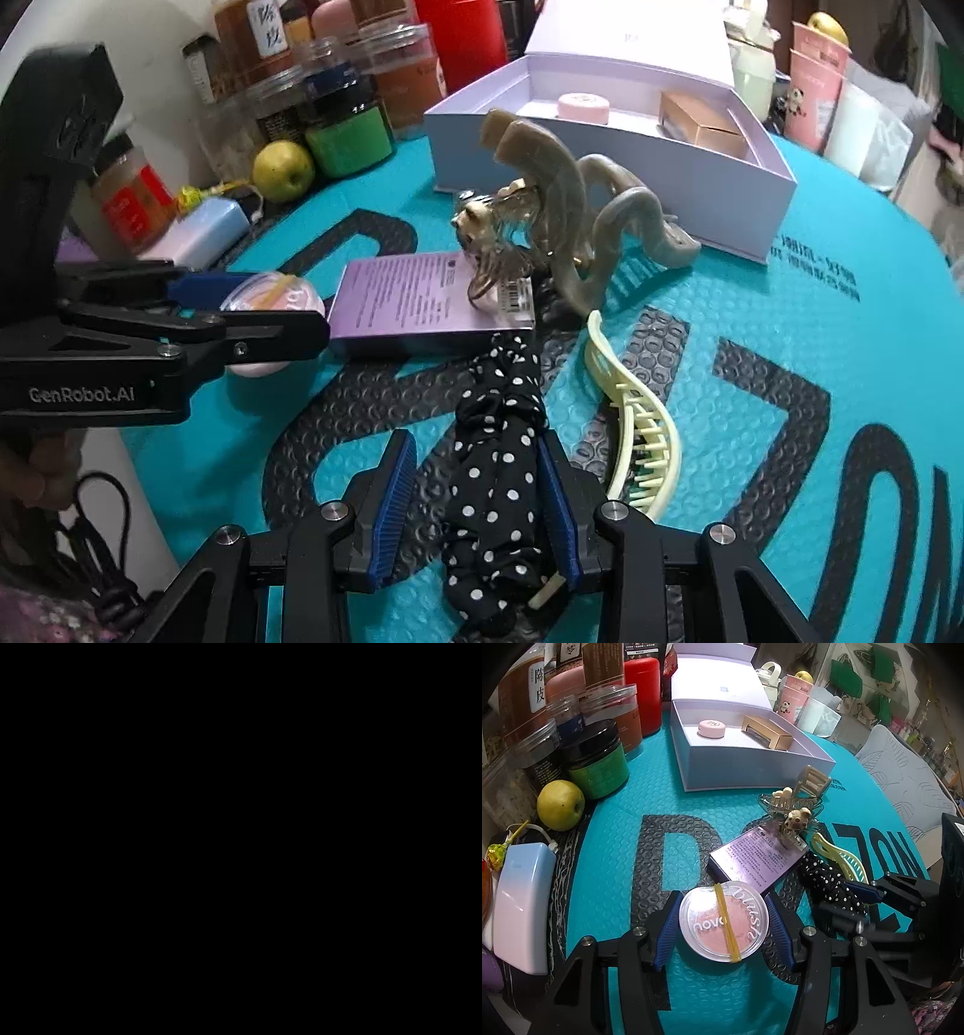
1. What is the distance between the camera and the purple flat box at (758, 859)? I need it in cm. Answer in JSON.
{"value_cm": 15.1}
2. The purple flat box at (758, 859) and the gold bear clip at (795, 821): distance? I need it in cm. Answer in JSON.
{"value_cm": 4.4}
3. Is the distance from the camera to the open lilac box at (753, 761) smaller than the distance from the camera to the gold bear clip at (795, 821)? Answer in JSON.
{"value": false}
4. From where this photo was taken, how far away is the pink round case at (712, 728)? I need it in cm. Answer in JSON.
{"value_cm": 27.0}
5. In this photo, does the gold box at (766, 733) lie less than 13 centimetres from the point the shot was taken from? Answer in JSON.
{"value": false}
6. Which sits further from the lens, point (857, 846) or point (669, 846)? Answer in JSON.
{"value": "point (857, 846)"}
7. How far from the camera would you say point (598, 881) is? I need it in cm. Answer in JSON.
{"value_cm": 12.9}
